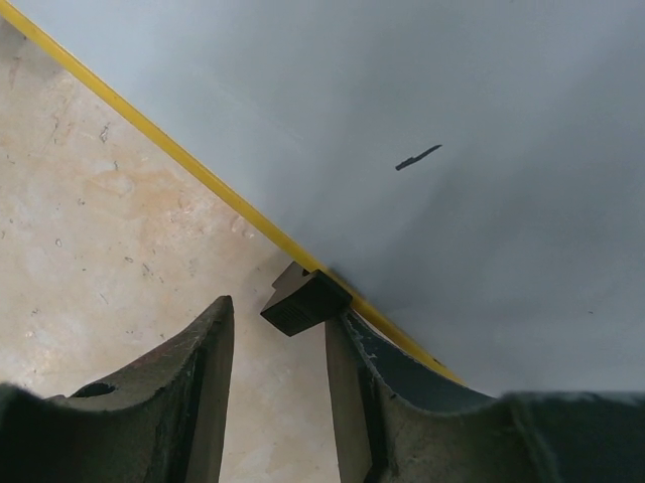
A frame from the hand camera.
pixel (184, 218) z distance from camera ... 6.2 in.
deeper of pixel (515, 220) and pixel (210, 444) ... Pixel (515, 220).
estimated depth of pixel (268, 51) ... 5.8 in.
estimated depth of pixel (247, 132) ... 6.0 in.
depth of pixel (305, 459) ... 7.0 in.
